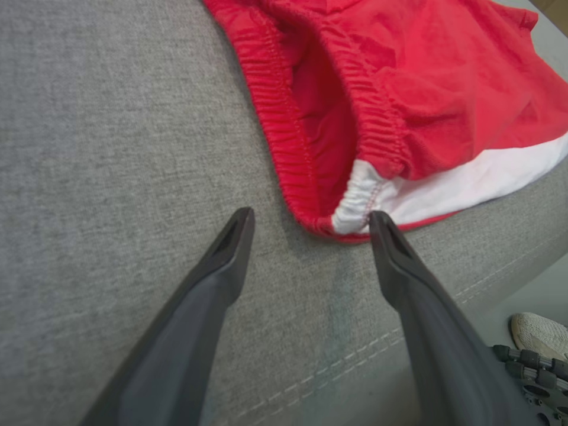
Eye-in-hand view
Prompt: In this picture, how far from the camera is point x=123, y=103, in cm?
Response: 9.5 cm

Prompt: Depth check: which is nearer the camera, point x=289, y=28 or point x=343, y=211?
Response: Point x=343, y=211

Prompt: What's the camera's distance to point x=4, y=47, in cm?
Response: 8.8 cm

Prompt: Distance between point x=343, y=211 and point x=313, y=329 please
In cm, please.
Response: 4.4 cm

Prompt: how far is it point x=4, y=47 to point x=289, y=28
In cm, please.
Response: 9.5 cm

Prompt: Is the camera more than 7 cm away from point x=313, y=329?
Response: Yes

